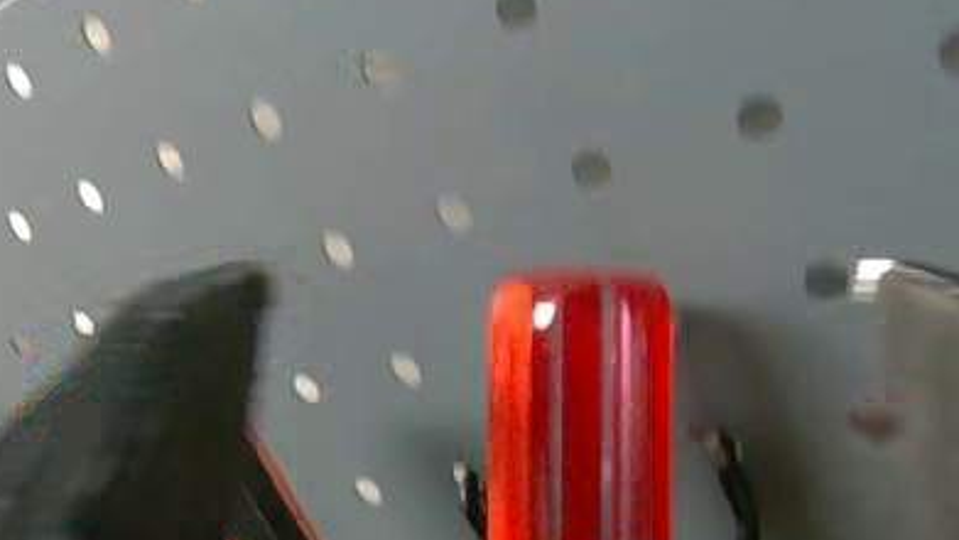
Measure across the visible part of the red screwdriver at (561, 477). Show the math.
Physical span ≈ 2.4 cm
Edge pixels: (486, 477), (673, 477)
Span in the image = 673 - 486 = 187 px
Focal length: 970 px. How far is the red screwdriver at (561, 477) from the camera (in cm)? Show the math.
Depth = focal length × physical span / span in the image = 970 × 2.4 / 187 = 12.4 cm
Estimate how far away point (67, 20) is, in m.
0.173
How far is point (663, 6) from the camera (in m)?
0.126
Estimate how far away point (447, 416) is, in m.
0.173
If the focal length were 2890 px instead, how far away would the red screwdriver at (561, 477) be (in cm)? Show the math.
Depth = focal length × physical span / span in the image = 2890 × 2.4 / 187 = 37.1 cm
